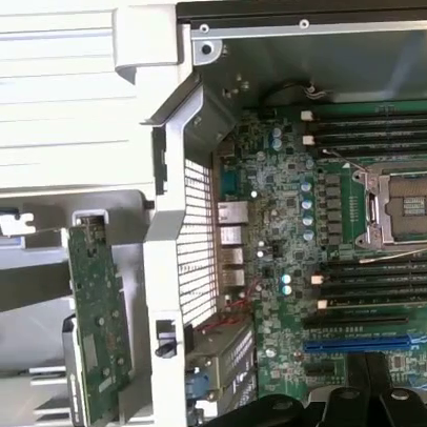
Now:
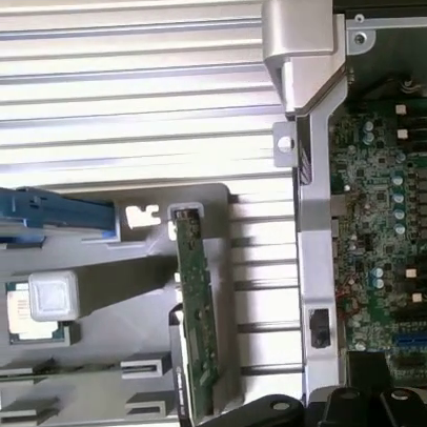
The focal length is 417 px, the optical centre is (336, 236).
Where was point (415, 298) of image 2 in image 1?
[320, 305]
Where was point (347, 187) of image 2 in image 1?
[254, 193]
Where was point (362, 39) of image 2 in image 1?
[208, 49]
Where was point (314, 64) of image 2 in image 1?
[162, 75]
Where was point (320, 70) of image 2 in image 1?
[168, 81]
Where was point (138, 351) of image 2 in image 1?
[51, 357]
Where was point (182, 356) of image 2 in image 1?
[76, 363]
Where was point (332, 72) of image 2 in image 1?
[179, 82]
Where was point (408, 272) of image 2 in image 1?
[313, 279]
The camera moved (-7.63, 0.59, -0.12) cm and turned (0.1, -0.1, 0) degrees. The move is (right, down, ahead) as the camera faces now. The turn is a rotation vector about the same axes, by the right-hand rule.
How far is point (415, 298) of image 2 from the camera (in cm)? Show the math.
In image 1: (320, 305)
Lens distortion: small
With the camera's turn undone = (320, 305) rotated by (-0.1, 0.1, 0) degrees = (321, 306)
Shift in x = 321 - 415 = -94 px
Pixels from centre = 321 - 336 = -15 px
Depth = (focal length · move right - pixels from centre · move ahead) / shift = (417 · (-7.63) - (-15) · (-0.12)) / (-94) = (-3181.71 - 1.8) / (-94) = -3183.51 / (-94) = 33.9 cm
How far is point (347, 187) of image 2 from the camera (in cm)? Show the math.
In image 1: (254, 193)
Lens distortion: small
With the camera's turn undone = (254, 193) rotated by (-0.1, 0.1, 0) degrees = (255, 194)
Shift in x = 255 - 347 = -92 px
Pixels from centre = 255 - 336 = -81 px
Depth = (focal length · move right - pixels from centre · move ahead) / shift = (417 · (-7.63) - (-81) · (-0.12)) / (-92) = (-3181.71 - 9.72) / (-92) = -3191.43 / (-92) = 34.7 cm
